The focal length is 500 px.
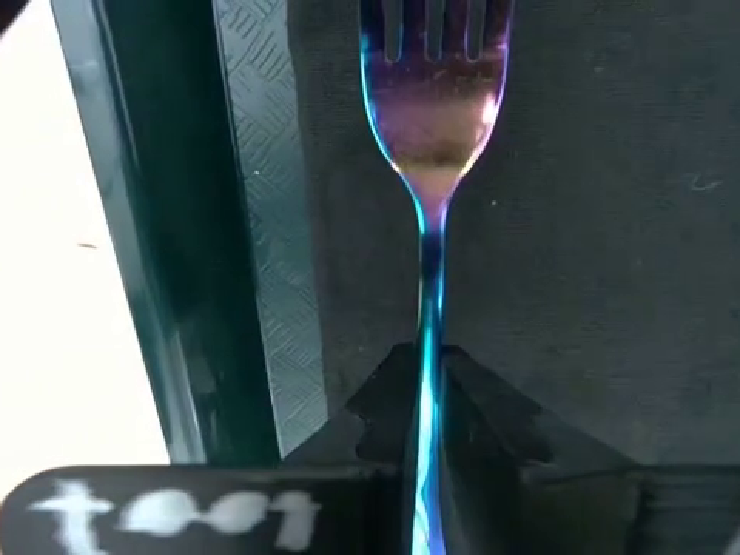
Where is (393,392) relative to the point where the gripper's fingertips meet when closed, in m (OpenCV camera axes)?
(-0.010, -0.002, -0.029)

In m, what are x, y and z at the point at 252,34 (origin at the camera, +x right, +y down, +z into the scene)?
(-0.024, -0.050, 0.103)

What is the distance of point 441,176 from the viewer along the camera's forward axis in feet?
0.308

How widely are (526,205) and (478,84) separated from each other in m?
0.031

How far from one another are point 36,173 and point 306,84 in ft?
0.229

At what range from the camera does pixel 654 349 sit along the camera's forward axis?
0.117 metres

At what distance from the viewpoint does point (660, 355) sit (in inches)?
4.63

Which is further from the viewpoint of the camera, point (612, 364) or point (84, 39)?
point (612, 364)

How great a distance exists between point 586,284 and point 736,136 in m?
0.042

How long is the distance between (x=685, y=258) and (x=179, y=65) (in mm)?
115

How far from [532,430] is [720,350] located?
0.257 ft

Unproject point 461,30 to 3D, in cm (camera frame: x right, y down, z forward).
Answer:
(1.7, -4.5, 9.0)

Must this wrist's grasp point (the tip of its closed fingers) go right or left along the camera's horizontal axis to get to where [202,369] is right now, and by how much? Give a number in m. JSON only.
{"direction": "left", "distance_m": 0.054}

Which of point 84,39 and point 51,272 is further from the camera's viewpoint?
point 51,272

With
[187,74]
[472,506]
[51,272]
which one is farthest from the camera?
[51,272]

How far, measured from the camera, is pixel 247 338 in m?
0.127

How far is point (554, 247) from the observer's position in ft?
0.366

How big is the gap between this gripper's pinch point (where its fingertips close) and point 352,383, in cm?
3.1

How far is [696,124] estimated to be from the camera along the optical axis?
98mm

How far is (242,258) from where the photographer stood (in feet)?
0.397

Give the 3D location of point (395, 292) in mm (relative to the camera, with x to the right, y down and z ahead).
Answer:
(6, 4, 121)

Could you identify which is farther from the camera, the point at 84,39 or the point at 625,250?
the point at 625,250

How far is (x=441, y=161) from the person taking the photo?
9.3cm

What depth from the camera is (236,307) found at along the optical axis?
12.3 centimetres

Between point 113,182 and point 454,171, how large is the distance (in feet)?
0.215

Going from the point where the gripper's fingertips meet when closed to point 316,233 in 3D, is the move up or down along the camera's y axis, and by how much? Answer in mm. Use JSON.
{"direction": "up", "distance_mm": 31}

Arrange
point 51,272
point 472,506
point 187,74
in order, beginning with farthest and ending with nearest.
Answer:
point 51,272, point 187,74, point 472,506
